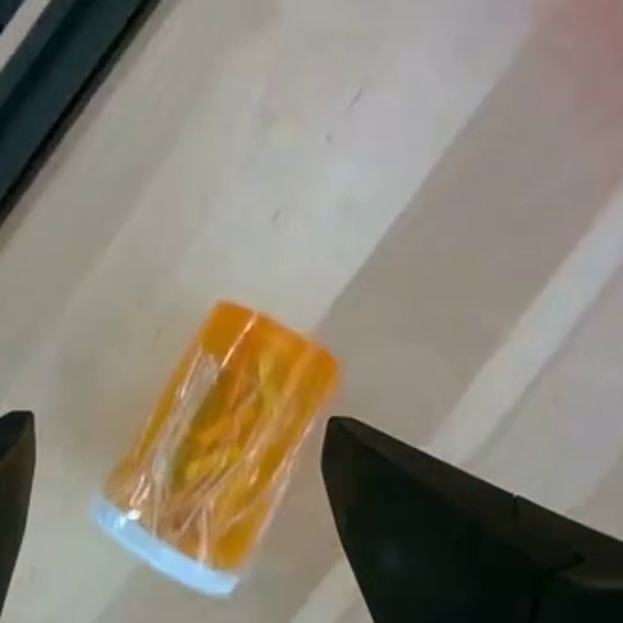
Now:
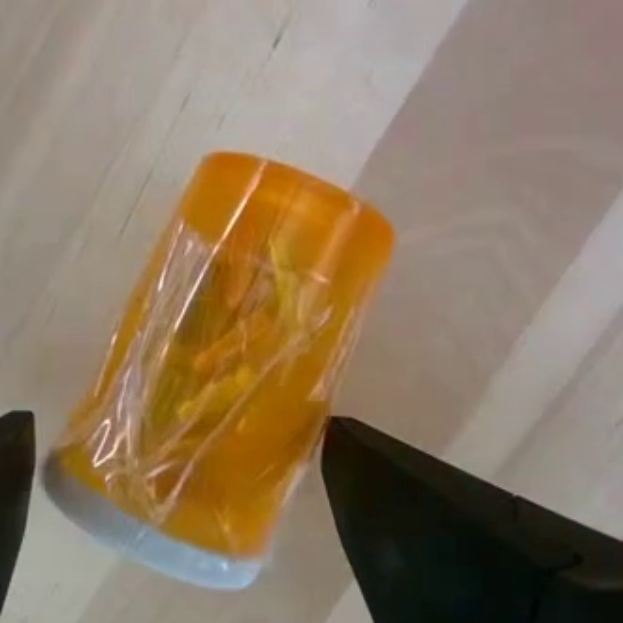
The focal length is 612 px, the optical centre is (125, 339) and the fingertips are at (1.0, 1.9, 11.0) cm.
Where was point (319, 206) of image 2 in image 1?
[291, 345]
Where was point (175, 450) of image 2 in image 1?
[187, 497]
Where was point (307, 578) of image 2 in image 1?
[270, 596]
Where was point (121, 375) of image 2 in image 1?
[155, 445]
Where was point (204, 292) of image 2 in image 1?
[213, 393]
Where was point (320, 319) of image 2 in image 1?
[287, 420]
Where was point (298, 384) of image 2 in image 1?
[270, 462]
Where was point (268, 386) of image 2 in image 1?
[250, 461]
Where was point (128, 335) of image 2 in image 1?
[161, 418]
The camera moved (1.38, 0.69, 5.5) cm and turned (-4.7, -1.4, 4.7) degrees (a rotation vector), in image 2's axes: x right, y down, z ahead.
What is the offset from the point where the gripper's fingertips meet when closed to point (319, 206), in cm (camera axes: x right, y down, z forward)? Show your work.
In image 1: (291, 345)
Lens distortion: small
Corrected for the turn = (291, 345) rotated by (4.7, 1.4, -4.7) degrees = (306, 280)
Parallax in y = 280 - 206 = 74 px
Pixels from centre = 280 - 339 = -59 px
Depth = (focal length * move down - pixels from centre * move ahead) / parallax = (612 * 0.69 - (-59) * 5.5) / 74 = (422.28 - (-324.5)) / 74 = 746.78 / 74 = 10.1 cm
Right of the camera = (x - centre x) * depth / focal length = (319 - 125) * 10.1 / 612 = 3.2 cm
Down from the camera = (y - centre y) * depth / focal length = (206 - 339) * 10.1 / 612 = -2.2 cm
From the fingertips = (right, down, depth) - fingertips = (3.2, -2.2, 10.1) - (1.0, 1.9, 11.0) = (2.2, -4.1, -0.9) cm
Between the fingers? no
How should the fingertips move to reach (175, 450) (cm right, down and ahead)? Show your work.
In image 1: (187, 497)
Lens distortion: small
Corrected for the turn = (187, 497) rotated by (4.7, 1.4, -4.7) degrees = (211, 439)
Parallax in x = 211 - 175 = 36 px
Pixels from centre = 211 - 125 = 86 px
Depth = (focal length * move right - pixels from centre * move ahead) / parallax = (612 * 1.38 - 86 * 5.5) / 36 = (844.56 - 473) / 36 = 371.56 / 36 = 10.3 cm
Right of the camera = (x - centre x) * depth / focal length = (175 - 125) * 10.3 / 612 = 0.8 cm
Down from the camera = (y - centre y) * depth / focal length = (450 - 339) * 10.3 / 612 = 1.9 cm
From the fingertips = (right, down, depth) - fingertips = (0.8, 1.9, 10.3) - (1.0, 1.9, 11.0) = (-0.2, 0.0, -0.7) cm
Between the fingers? yes
